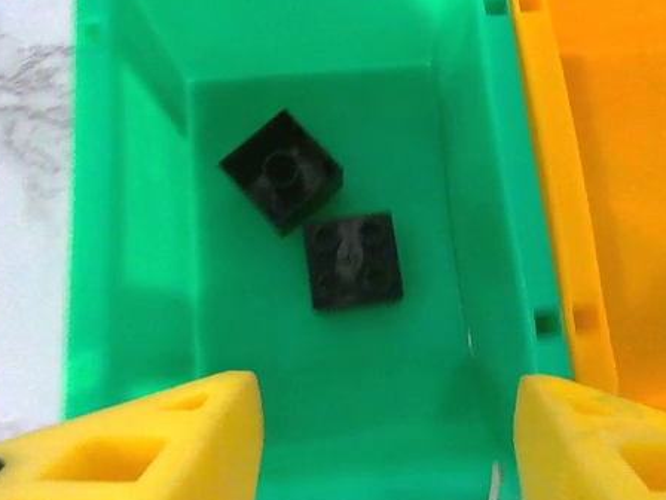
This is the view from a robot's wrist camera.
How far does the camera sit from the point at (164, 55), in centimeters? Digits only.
20.6

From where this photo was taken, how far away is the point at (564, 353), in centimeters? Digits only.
13.9

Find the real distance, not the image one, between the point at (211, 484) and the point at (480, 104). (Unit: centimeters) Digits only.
12.6

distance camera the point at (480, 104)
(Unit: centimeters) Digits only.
16.2

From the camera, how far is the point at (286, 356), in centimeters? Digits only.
21.7

